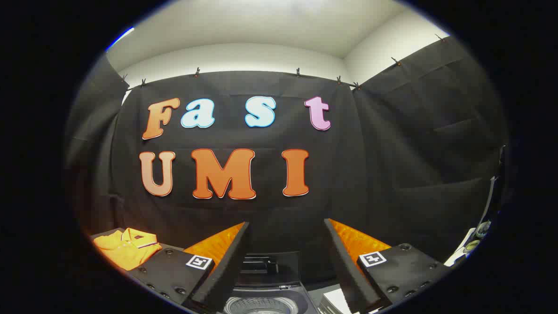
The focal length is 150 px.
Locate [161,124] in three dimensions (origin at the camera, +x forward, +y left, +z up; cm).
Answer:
(82.8, 82.4, 26.6)

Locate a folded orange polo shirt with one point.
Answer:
(125, 247)

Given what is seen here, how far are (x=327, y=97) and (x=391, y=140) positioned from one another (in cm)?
62.3

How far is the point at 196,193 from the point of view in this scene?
766mm

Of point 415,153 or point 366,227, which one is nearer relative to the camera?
point 415,153

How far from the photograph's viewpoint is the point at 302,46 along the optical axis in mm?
1900

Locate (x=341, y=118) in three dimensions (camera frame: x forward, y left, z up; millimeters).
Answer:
(1069, -474, 337)

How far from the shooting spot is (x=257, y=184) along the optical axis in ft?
2.760

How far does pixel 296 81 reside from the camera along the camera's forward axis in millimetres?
1084

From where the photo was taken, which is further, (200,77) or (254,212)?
(200,77)

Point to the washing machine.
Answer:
(264,304)

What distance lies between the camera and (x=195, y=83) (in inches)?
36.96

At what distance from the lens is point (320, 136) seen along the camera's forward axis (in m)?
0.992

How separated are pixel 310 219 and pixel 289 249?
0.879 feet

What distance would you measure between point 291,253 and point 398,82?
1.358 m

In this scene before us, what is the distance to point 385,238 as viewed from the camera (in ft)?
2.300

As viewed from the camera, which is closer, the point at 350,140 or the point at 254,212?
the point at 254,212

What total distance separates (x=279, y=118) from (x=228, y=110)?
0.341 m

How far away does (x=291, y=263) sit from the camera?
40.9 cm
